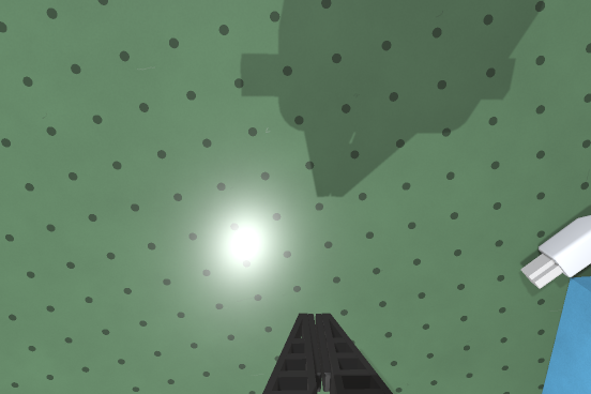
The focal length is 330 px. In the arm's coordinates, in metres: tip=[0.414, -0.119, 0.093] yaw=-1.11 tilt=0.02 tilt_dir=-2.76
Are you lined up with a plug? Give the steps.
Plug: at (571, 249)
Where the gripper would land: (305, 247)
Offset right in the image ≈ 0.138 m
Offset up in the image ≈ 0.006 m
Image right, in the arm's axes = (cos(yaw), sin(yaw)) = (cos(-1.11), sin(-1.11)) = (0.445, -0.896)
Image up, in the arm's axes = (-sin(yaw), cos(yaw)) = (0.896, 0.445)
Move = offset right * image right + offset up * image up = 0.138 * (0.445, -0.896) + 0.006 * (0.896, 0.445) = (0.067, -0.121) m
New position = tip + move = (0.414, -0.119) + (0.067, -0.121) = (0.481, -0.240) m
Distance to move = sqrt(0.067^2 + (-0.121)^2) = 0.138 m
Lined up (within 0.02 m)? 0.138 >= 0.02, so no
